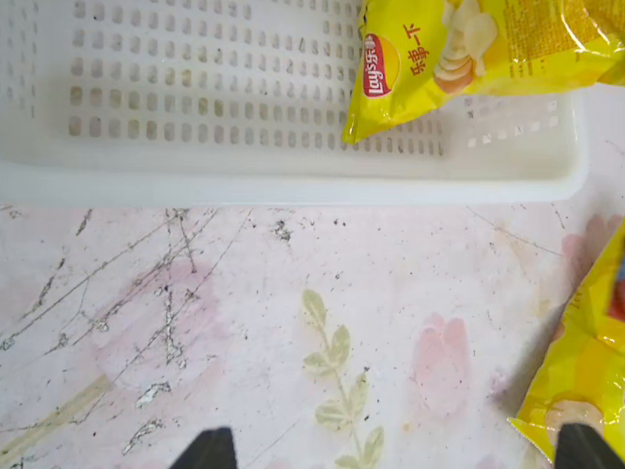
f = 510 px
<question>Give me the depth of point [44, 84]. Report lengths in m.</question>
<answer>Depth: 0.300 metres.</answer>
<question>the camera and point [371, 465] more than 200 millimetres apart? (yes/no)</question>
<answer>yes</answer>
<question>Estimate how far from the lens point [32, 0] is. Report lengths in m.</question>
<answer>It's 0.278 metres away.</answer>
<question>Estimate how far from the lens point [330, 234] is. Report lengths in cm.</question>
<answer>It's 36.1 centimetres away.</answer>
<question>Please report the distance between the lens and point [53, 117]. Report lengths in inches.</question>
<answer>Somewhere near 11.9 inches.</answer>
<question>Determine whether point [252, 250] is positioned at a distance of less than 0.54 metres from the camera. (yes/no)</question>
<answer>yes</answer>
